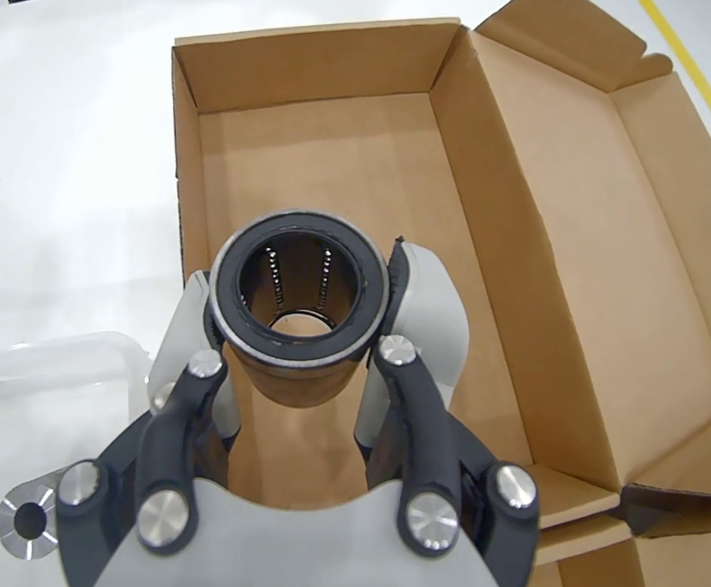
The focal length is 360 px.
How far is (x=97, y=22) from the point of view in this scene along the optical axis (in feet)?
0.92

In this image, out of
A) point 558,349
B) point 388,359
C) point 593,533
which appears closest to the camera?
point 388,359

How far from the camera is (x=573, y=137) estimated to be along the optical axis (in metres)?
0.28

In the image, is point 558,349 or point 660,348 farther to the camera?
point 660,348

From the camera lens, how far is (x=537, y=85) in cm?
27.4

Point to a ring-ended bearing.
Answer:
(300,371)

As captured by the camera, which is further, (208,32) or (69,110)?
(208,32)

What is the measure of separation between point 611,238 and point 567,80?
15.5 centimetres

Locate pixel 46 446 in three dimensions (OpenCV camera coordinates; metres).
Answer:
(-0.201, 0.101, 0.212)

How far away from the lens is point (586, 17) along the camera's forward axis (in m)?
0.26

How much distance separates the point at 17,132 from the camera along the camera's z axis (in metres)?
0.25

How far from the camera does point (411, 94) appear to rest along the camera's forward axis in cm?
30.5

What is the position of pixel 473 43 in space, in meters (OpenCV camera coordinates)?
(0.084, -0.178, 0.247)

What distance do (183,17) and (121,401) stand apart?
1.105 feet

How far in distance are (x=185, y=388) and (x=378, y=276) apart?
0.198ft

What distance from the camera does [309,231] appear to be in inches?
4.37

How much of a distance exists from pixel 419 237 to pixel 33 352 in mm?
288

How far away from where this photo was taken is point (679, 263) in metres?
0.31
